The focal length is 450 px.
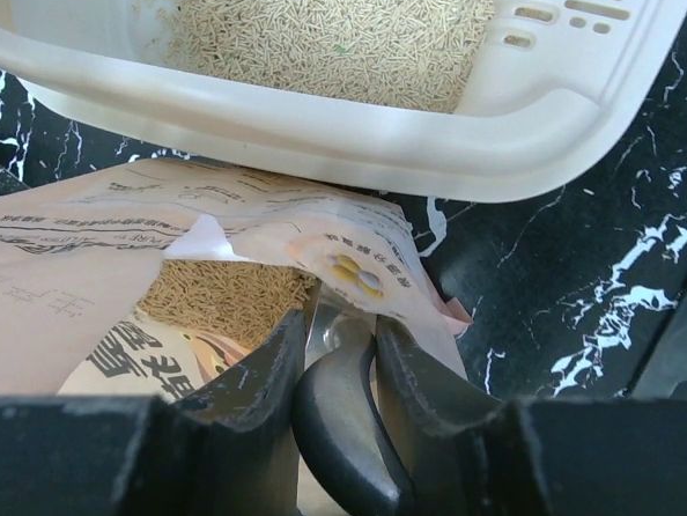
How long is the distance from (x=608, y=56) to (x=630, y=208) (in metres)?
0.12

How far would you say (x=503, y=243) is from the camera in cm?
30.0

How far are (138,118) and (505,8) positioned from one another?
7.51 inches

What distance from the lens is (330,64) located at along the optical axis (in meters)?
0.30

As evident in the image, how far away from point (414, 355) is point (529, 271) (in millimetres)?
224

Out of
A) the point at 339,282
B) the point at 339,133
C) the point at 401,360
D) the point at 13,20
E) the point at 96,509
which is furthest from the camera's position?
the point at 13,20

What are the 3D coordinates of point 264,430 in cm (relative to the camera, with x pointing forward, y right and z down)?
(6.6, -1.2, 2.5)

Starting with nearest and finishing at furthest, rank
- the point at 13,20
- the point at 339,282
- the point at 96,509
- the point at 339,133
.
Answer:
1. the point at 96,509
2. the point at 339,282
3. the point at 339,133
4. the point at 13,20

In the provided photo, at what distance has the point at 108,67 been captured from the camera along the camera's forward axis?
0.19m

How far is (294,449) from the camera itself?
102 mm

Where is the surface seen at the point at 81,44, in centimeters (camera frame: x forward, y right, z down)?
(30.9, -17.8, -14.5)

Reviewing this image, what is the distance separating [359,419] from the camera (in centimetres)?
8.9

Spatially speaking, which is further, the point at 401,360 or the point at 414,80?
the point at 414,80

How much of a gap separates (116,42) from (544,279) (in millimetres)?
347

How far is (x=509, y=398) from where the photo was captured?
0.32 metres

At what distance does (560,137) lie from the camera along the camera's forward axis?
19.3cm

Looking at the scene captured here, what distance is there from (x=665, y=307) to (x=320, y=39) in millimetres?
278

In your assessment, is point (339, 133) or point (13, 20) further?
point (13, 20)

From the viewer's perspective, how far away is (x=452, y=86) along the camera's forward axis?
0.28m

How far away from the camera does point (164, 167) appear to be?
0.821 feet

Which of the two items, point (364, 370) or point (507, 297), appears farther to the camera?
point (507, 297)

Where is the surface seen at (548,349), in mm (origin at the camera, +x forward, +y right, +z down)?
(304, 140, 63)

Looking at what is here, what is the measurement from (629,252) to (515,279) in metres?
0.07
